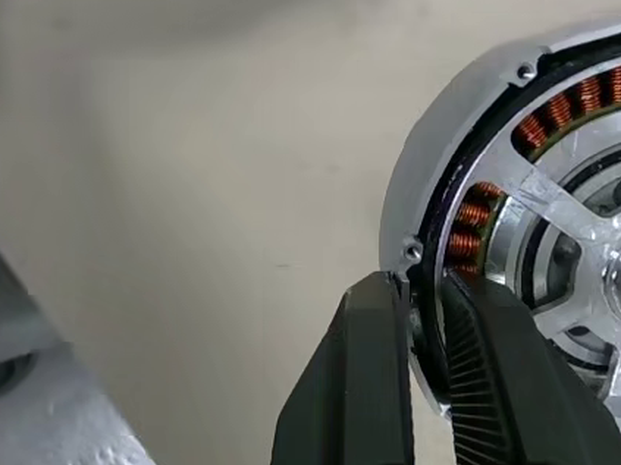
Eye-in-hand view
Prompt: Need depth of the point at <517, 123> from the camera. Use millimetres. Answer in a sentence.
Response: The estimated depth of the point at <517, 123> from the camera is 89 mm.

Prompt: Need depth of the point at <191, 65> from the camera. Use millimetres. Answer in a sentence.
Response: The estimated depth of the point at <191, 65> from the camera is 151 mm.

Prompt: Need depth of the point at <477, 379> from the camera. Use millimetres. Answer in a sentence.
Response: The estimated depth of the point at <477, 379> from the camera is 71 mm.

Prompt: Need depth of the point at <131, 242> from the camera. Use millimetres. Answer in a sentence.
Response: The estimated depth of the point at <131, 242> from the camera is 151 mm.

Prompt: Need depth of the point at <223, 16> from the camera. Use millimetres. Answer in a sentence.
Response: The estimated depth of the point at <223, 16> from the camera is 152 mm.

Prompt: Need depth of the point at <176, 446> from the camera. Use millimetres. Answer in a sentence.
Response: The estimated depth of the point at <176, 446> from the camera is 148 mm.

